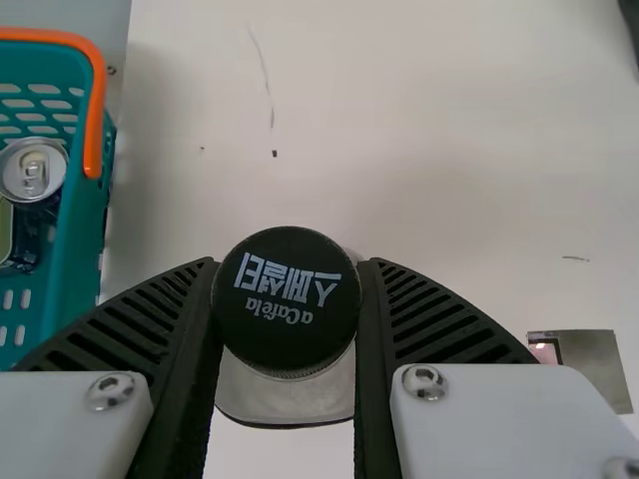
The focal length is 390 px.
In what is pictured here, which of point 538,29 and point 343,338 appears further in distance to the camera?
point 538,29

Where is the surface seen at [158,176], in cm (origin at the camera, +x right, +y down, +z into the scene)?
(-13.1, -4.6, 31.4)

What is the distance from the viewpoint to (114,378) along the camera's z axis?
6.8 cm

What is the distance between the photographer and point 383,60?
36.0 centimetres

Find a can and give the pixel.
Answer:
(32, 171)

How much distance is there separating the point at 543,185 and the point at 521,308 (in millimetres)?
112

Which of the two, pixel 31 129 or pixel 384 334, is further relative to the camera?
pixel 31 129

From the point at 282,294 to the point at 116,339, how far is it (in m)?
0.040

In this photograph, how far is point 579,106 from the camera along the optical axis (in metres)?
0.360

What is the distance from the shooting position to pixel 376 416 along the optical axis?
69mm

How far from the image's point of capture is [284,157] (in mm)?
326

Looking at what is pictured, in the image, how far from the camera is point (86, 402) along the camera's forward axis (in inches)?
2.50

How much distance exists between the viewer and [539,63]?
1.219 ft

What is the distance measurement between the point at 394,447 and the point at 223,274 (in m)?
0.060

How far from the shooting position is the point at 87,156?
24.3 cm

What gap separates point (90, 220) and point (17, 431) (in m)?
0.236

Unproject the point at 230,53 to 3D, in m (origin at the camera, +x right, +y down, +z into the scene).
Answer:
(-0.081, -0.164, 0.352)
